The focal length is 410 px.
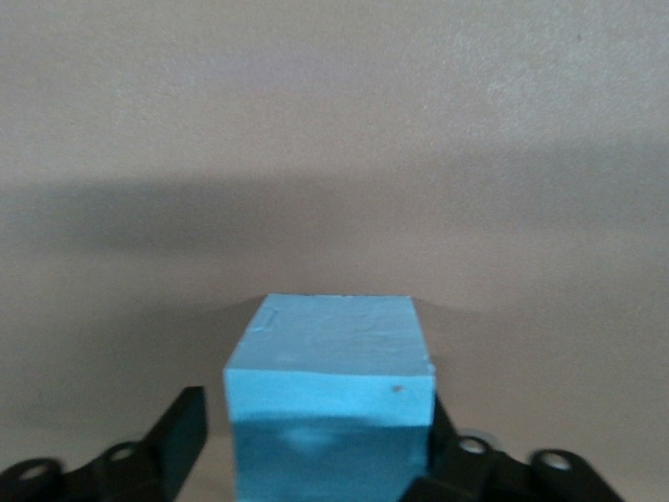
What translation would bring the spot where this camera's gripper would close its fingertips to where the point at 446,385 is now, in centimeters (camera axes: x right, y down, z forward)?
(5.8, -0.3, 0.9)

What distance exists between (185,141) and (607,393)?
0.200 meters

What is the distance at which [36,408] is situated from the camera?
0.186m

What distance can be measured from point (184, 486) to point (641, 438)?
209 millimetres

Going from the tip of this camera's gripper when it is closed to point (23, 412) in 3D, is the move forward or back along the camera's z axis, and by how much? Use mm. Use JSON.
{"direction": "forward", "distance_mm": 23}

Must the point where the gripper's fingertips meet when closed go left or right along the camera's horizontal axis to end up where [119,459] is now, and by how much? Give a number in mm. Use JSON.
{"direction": "left", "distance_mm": 46}

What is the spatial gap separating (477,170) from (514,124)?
0.020m

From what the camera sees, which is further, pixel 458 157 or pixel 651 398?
pixel 651 398

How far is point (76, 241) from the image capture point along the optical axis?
16.5cm

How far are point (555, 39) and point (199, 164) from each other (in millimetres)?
134

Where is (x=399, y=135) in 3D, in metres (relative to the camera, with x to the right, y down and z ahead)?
(0.023, -0.043, 0.147)

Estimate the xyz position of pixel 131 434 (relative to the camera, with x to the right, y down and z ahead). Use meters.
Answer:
(-0.096, 0.084, 0.186)

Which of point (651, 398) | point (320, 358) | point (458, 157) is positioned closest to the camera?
point (320, 358)

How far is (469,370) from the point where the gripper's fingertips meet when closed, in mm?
68

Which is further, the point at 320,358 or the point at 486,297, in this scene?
the point at 486,297

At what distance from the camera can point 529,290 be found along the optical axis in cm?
16.0

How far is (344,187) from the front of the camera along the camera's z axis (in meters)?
0.153

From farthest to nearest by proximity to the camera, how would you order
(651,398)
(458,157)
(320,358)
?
(651,398) > (458,157) > (320,358)

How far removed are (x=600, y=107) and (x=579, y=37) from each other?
0.081 feet

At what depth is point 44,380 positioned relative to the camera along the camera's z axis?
0.182m

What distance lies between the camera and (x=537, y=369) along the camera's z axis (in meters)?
0.169

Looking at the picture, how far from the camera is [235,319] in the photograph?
0.170 metres

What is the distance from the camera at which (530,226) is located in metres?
0.153

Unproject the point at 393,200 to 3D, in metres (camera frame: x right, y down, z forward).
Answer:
(0.021, -0.020, 0.153)

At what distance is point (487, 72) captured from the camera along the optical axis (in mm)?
140

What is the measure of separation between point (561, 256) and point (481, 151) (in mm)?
52

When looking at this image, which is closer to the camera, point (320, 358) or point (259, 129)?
point (320, 358)
